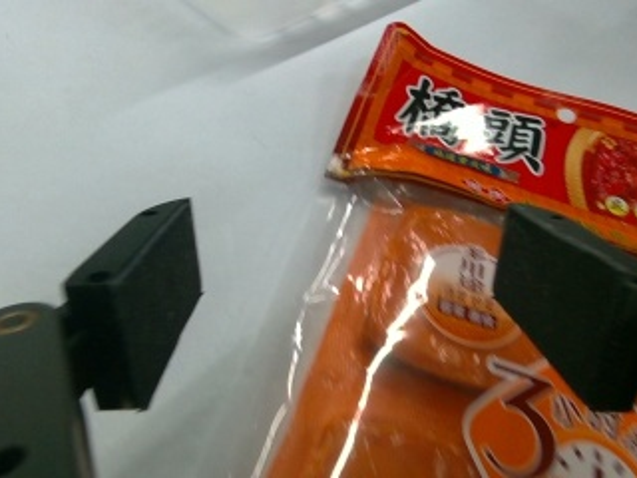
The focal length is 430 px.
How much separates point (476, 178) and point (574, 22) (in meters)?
0.209

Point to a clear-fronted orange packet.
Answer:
[415,337]

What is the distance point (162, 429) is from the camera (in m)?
0.123

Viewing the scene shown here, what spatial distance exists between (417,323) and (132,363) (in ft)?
0.263

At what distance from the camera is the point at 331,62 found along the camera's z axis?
23.3cm

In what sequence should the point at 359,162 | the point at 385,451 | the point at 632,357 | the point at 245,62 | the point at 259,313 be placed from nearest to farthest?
the point at 632,357
the point at 385,451
the point at 259,313
the point at 359,162
the point at 245,62

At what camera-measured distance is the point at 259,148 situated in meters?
0.190

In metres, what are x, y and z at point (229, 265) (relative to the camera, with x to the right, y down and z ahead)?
(-0.032, 0.010, 0.155)

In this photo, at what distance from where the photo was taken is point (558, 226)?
90 millimetres

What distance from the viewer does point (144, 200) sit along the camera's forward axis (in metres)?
0.167

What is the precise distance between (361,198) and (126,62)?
0.456 feet

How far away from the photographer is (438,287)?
0.133m

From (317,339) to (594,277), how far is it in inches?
3.41

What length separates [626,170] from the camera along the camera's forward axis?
0.602 ft

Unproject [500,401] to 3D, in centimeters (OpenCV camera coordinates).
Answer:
(4.8, 4.3, 11.4)

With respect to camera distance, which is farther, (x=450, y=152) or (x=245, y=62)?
(x=245, y=62)

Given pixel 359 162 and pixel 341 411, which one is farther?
pixel 359 162

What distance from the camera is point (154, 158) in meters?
0.180
